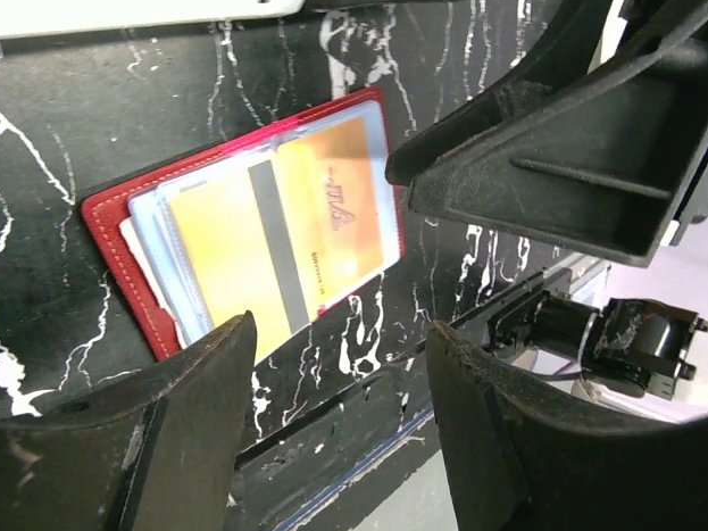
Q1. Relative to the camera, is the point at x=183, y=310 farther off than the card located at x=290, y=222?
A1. no

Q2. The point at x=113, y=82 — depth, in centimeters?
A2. approximately 14.9 centimeters

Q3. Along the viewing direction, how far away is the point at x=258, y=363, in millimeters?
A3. approximately 212 millimeters

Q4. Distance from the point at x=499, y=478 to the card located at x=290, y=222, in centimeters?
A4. approximately 15.2 centimeters

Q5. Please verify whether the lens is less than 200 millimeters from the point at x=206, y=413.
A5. yes

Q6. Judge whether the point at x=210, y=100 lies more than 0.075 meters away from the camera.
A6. yes

